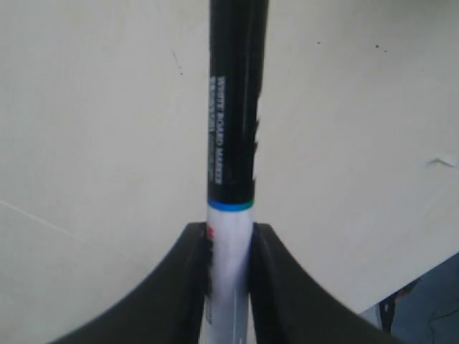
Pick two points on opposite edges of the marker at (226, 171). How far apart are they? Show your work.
True span ≈ 1.2 cm
Opposite edges: (207, 171), (253, 172)
Span in pixels = √((253 - 207)² + (172 - 171)²) = 46 px
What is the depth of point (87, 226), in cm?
40.5
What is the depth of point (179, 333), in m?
0.060
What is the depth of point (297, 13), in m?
0.217
